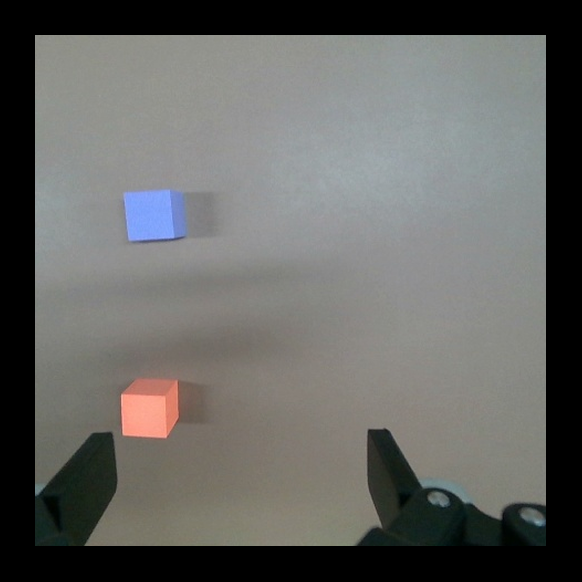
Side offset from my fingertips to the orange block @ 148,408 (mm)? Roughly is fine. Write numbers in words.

one hundred forty-nine millimetres to the left

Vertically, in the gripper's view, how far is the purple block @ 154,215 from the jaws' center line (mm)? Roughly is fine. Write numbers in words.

ninety-nine millimetres up

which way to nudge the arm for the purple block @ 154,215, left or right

left

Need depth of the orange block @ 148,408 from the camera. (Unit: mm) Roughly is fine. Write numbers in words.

five hundred seventy-three millimetres

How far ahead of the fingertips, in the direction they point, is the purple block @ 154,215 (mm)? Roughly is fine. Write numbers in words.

three hundred seventy-nine millimetres

